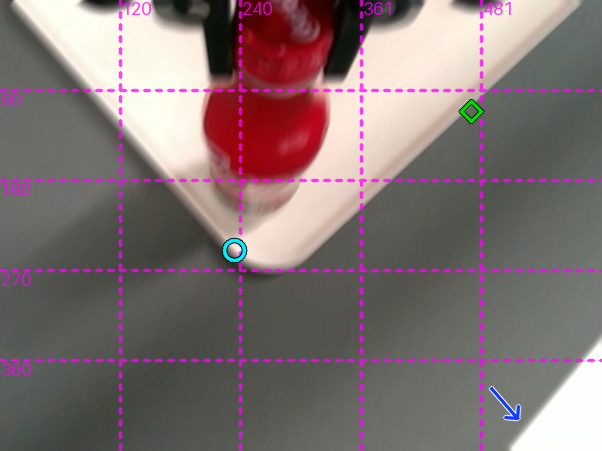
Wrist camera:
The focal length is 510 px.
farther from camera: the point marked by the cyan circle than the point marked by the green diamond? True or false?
false
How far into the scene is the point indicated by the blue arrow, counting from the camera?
12.7 in or so.
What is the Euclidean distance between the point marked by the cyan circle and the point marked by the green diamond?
Somewhere around 7.3 in.
